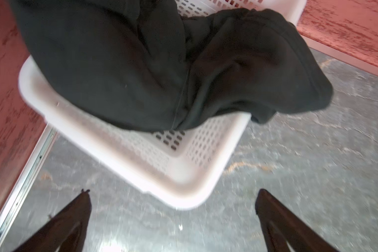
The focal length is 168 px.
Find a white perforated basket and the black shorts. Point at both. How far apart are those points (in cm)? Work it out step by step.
White perforated basket: pixel (197, 190), depth ~ 19.1 cm
Black shorts: pixel (118, 60), depth ~ 20.9 cm
Difference across the image ~ 17.3 cm
Depth difference = 20.9 - 19.1 = 1.8 cm
Distance = sqrt(difference across the image**2 + depth difference**2) = sqrt(17.3**2 + 1.8**2) = 17.4 cm
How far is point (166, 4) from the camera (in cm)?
30.0
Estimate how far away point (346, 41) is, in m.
0.35
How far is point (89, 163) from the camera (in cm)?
28.8
